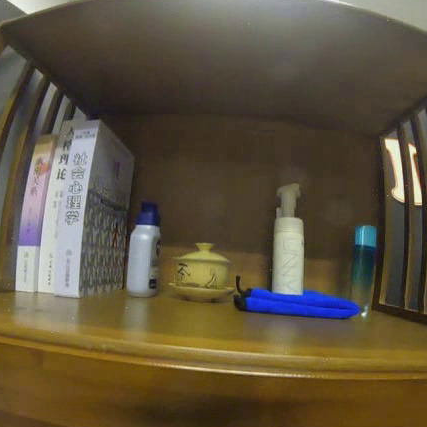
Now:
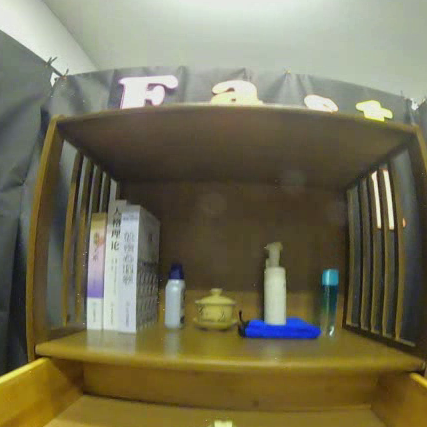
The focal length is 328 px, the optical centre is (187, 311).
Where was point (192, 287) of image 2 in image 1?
[172, 242]
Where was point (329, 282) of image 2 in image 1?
[364, 242]
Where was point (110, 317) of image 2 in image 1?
[47, 274]
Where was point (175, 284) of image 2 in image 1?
[145, 231]
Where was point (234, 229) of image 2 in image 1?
[234, 171]
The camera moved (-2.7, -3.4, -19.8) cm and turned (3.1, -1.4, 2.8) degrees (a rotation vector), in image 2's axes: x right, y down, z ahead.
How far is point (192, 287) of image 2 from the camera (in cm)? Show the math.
Same point in image 1: (172, 242)
Lens distortion: too large to triangulate
Estimated depth ≈ 72.7 cm
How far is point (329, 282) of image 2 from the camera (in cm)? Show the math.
Same point in image 1: (364, 242)
Lens distortion: too large to triangulate
Estimated depth ≈ 59.4 cm
